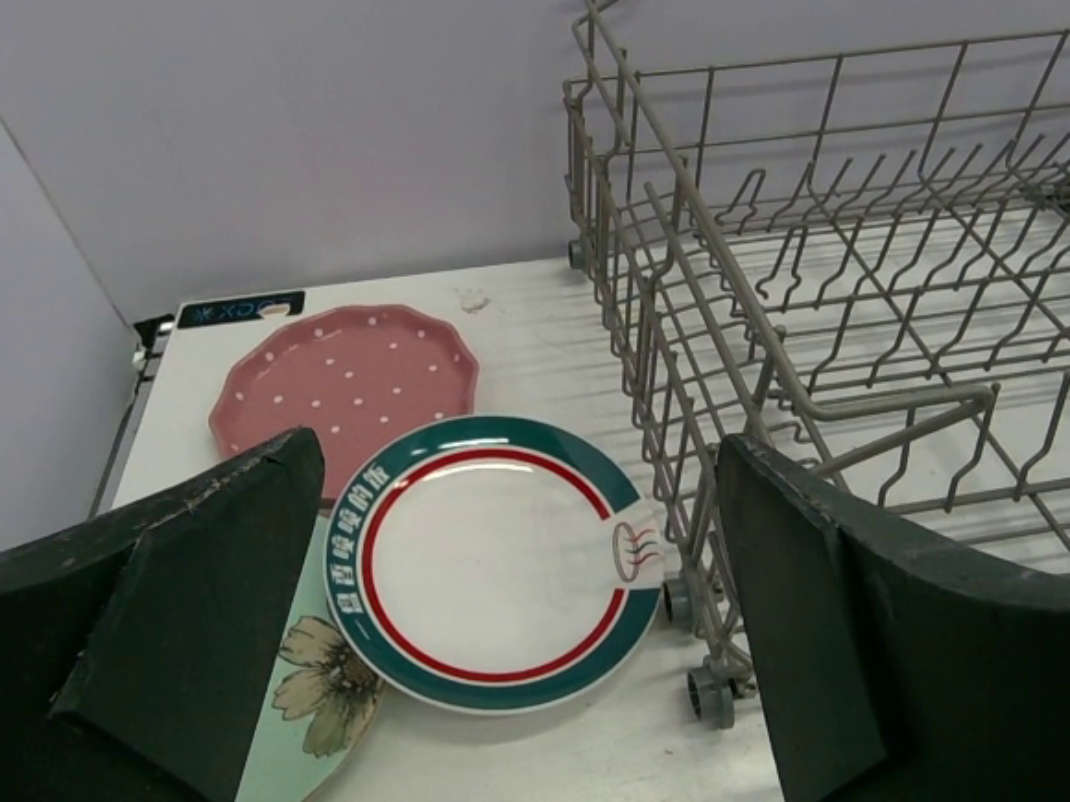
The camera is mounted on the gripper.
Operator: Which one is more distant from the lens: the pink dotted plate at <364, 377> or the teal-and-red-rimmed round plate at <495, 548>?
Robot: The pink dotted plate
Operator: Does a 10 centimetres opening suffice to grasp the teal-and-red-rimmed round plate at <495, 548> across its width?
Robot: No
